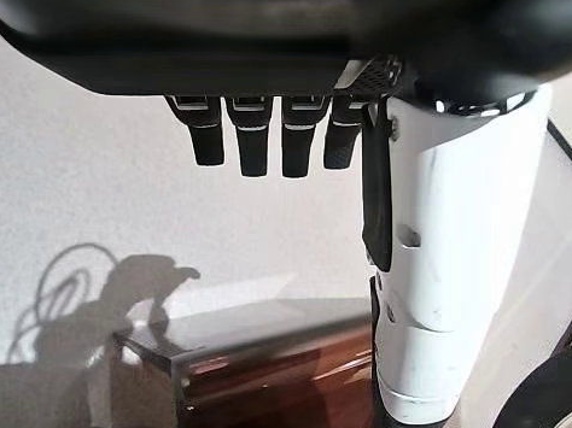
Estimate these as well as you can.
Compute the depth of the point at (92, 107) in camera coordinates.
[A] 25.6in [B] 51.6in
A
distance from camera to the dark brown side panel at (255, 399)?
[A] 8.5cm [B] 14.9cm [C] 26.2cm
C
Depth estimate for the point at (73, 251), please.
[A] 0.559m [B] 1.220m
A
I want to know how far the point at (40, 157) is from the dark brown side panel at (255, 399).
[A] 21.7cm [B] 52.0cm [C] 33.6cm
B
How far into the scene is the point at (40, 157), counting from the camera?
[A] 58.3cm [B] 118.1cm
A
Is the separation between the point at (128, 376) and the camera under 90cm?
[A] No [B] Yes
B
